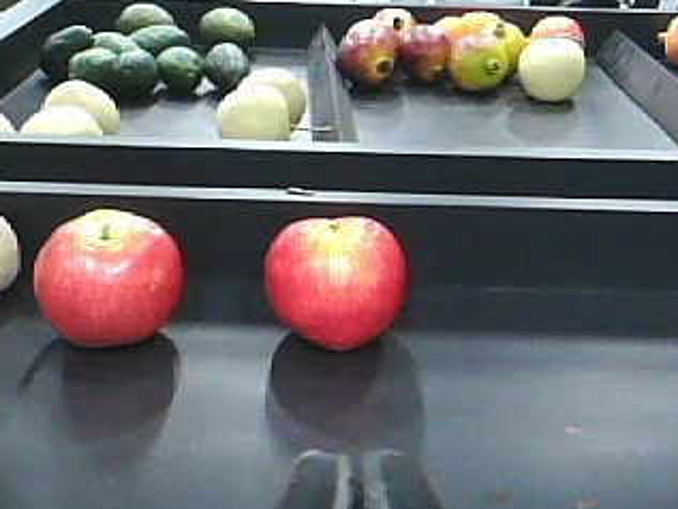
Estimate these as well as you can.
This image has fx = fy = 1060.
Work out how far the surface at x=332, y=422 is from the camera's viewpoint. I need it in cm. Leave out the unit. 65.5
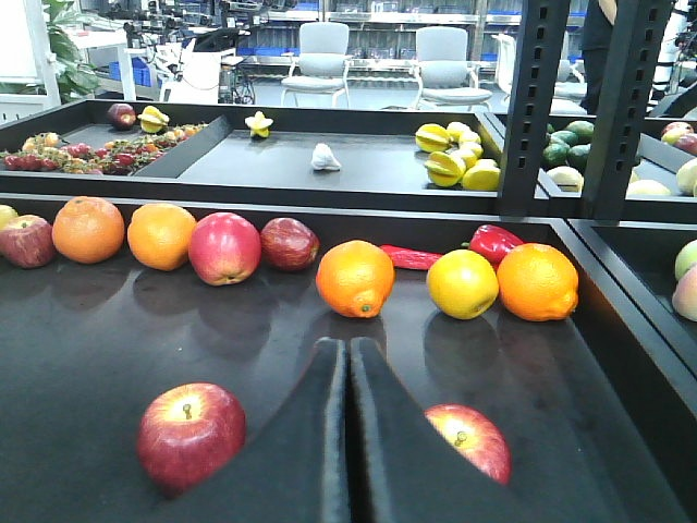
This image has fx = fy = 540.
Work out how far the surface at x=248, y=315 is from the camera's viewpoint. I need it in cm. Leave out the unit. 64.7
